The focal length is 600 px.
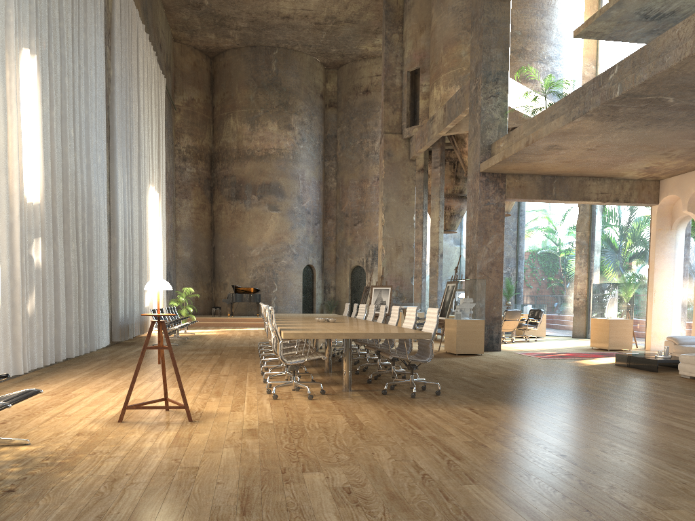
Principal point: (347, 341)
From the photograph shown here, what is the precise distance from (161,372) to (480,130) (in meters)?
8.42

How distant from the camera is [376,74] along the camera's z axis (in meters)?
25.8

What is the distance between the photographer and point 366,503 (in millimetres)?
3276

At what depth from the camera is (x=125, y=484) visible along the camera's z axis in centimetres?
355

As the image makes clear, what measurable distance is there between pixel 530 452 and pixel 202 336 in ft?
44.9

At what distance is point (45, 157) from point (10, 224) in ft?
5.76

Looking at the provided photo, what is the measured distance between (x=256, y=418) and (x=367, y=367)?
4.12m

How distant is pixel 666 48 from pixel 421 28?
12.9 meters

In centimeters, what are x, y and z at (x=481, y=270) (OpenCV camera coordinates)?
(290, -153, 1293)

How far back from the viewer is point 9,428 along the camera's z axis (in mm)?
5017

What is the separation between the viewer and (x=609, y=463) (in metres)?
4.13

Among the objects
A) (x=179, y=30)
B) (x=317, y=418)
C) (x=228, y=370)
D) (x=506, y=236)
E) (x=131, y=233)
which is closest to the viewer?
(x=317, y=418)

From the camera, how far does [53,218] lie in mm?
9162

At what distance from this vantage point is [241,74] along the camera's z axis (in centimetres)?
2497

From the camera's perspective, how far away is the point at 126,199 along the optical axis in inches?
558

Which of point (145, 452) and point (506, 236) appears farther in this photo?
point (506, 236)

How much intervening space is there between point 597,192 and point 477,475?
1131 cm

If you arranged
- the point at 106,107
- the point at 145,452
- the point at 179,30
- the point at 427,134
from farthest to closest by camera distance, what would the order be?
the point at 179,30 → the point at 427,134 → the point at 106,107 → the point at 145,452

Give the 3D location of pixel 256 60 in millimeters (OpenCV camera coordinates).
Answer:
(-3768, -11668, 24807)

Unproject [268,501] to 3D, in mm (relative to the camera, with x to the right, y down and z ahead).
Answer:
(-435, 884, 3281)

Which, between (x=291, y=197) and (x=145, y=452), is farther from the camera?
(x=291, y=197)

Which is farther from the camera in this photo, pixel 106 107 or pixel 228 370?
pixel 106 107

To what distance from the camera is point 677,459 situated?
4251mm
